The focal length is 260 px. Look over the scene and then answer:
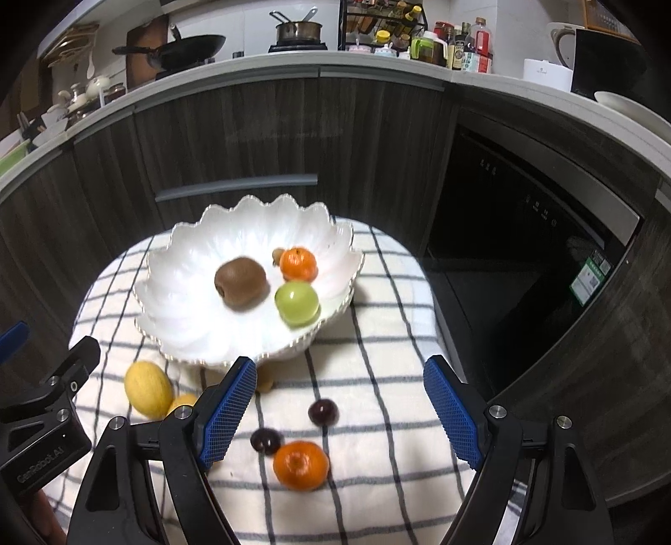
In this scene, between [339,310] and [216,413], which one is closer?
[216,413]

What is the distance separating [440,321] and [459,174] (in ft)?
1.61

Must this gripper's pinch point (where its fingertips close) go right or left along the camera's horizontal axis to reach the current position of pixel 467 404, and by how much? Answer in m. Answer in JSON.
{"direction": "right", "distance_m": 0.043}

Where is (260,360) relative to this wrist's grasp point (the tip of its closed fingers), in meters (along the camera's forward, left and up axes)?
(0.077, 0.068, -0.024)

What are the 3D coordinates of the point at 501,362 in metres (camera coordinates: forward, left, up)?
(0.509, -0.384, -0.173)

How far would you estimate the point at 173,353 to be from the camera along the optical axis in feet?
0.68

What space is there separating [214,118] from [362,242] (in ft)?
1.95

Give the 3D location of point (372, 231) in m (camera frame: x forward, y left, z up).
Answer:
(0.447, -0.058, 0.101)

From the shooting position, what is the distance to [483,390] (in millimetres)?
570

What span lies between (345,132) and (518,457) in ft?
2.56

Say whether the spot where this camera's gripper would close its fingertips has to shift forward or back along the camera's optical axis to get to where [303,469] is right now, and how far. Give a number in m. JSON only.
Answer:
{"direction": "forward", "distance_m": 0.035}

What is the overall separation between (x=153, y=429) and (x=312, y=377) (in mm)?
205

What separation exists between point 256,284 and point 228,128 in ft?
1.95

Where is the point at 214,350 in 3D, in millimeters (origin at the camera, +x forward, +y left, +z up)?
(262, 141, -69)

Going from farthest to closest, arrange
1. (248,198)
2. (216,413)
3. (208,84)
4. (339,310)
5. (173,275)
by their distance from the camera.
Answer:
(208,84), (248,198), (173,275), (339,310), (216,413)

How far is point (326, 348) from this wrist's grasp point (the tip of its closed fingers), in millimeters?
158

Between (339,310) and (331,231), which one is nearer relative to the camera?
(339,310)

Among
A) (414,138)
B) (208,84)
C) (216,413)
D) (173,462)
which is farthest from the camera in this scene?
(414,138)

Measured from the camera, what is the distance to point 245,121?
1.939 feet

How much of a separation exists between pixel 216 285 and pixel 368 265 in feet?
0.70

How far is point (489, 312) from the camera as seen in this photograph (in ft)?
1.87

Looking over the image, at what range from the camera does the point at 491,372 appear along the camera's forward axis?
0.55 meters

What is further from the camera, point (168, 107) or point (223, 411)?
point (168, 107)

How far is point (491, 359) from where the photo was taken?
55.3 centimetres

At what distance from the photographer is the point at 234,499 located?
6.29 inches

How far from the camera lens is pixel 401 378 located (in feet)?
0.85

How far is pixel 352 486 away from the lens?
0.587 ft
